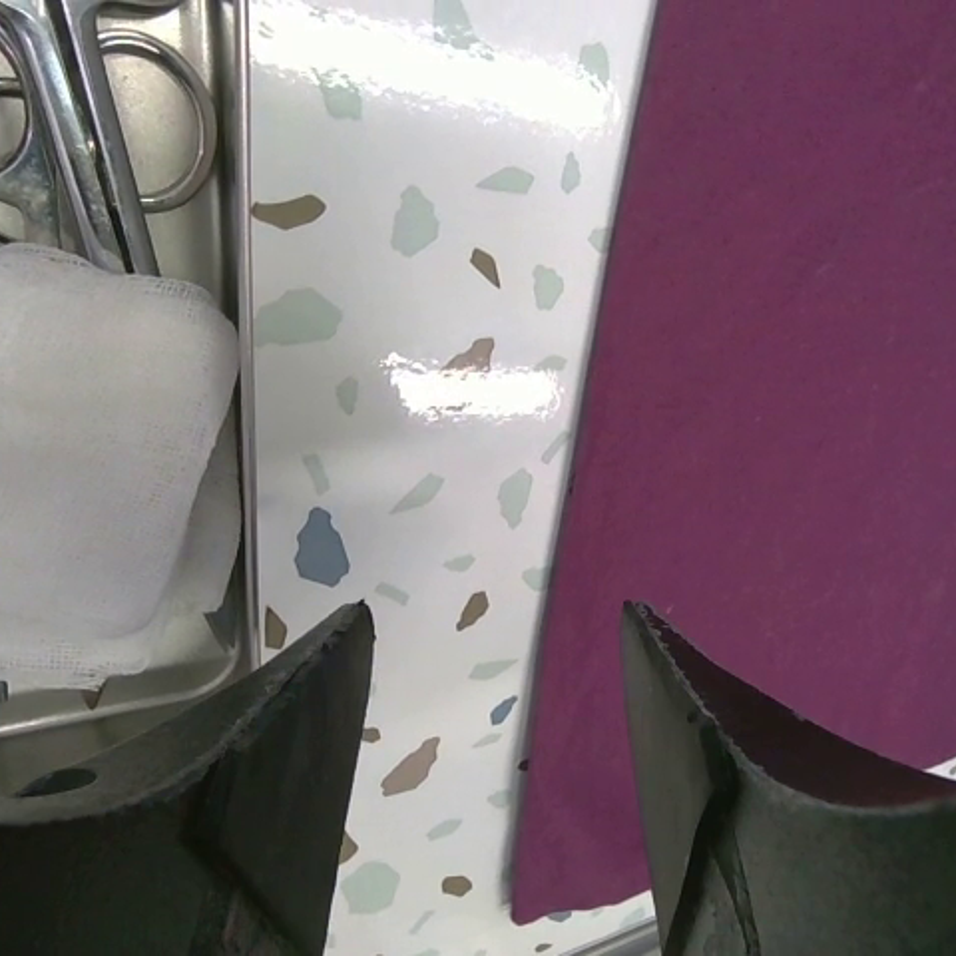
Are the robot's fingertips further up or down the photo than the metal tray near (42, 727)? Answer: up
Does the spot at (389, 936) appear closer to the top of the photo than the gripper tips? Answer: no
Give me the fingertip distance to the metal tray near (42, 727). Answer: ~10.7cm
